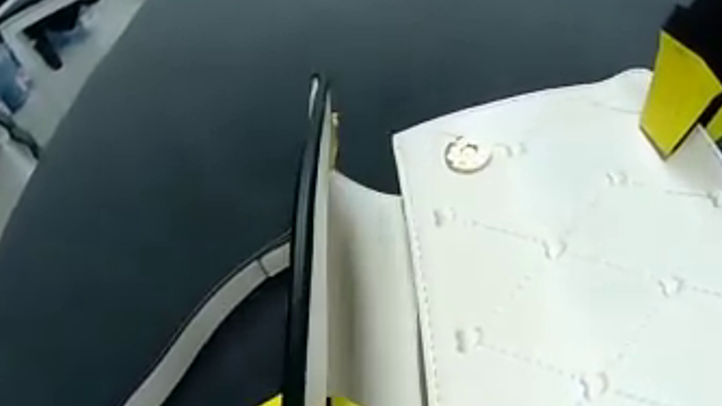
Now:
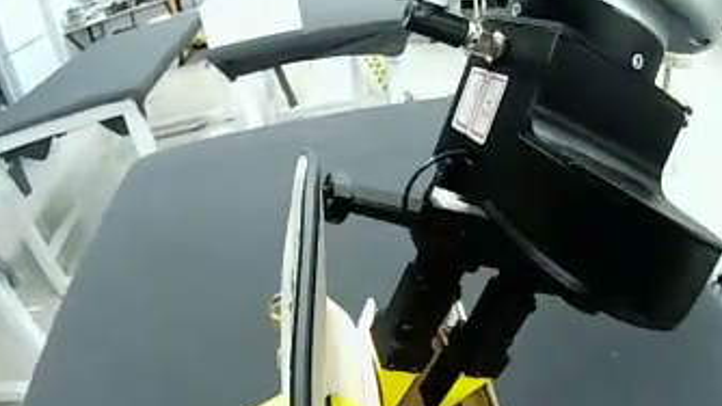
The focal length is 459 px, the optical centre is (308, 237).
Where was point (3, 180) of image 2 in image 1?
[31, 59]
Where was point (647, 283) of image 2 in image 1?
moved
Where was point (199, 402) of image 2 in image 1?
[209, 233]
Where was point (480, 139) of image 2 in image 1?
moved
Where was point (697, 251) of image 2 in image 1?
moved
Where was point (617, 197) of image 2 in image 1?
moved
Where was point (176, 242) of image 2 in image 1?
[197, 47]
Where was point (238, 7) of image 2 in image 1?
out of view
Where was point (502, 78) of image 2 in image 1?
moved
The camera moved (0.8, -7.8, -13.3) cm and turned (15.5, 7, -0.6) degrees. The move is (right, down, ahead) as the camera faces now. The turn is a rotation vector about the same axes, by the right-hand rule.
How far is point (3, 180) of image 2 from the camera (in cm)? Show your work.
In image 1: (31, 59)
Lens distortion: too large to triangulate
Depth by eye ≈ 142.9 cm
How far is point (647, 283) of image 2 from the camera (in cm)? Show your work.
In image 1: it moved, so can't triangulate
Depth by eye ≈ 9.4 cm
